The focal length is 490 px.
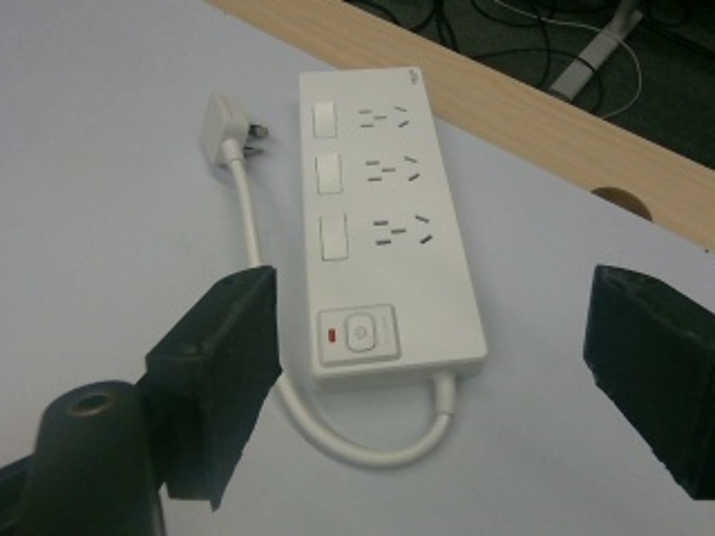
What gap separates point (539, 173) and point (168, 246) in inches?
9.35

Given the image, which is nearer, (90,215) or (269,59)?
(90,215)

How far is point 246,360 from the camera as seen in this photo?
0.08 metres

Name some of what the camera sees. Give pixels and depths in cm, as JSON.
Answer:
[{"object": "wooden strip", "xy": [606, 144], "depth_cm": 35.5}, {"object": "white plug", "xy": [224, 126], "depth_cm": 29.1}, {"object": "white power strip", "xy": [387, 235], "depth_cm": 26.2}]

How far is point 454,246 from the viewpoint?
0.846ft

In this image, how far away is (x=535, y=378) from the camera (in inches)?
9.69

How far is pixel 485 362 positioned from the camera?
9.88 inches

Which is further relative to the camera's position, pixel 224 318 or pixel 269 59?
pixel 269 59

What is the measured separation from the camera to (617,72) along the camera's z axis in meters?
1.32

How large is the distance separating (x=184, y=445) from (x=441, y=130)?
302 millimetres

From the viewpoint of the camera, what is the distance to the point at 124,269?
28.4 centimetres

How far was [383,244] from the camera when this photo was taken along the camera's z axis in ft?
0.85

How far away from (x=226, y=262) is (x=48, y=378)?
0.10m

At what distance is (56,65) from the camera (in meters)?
0.37

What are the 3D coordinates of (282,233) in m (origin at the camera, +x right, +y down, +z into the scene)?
(-0.044, -0.021, 0.294)

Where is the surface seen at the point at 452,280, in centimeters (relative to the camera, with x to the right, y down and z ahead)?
(4.9, 0.6, 24.8)

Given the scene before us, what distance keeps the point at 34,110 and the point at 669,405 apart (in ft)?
1.35

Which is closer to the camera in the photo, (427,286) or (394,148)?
(427,286)
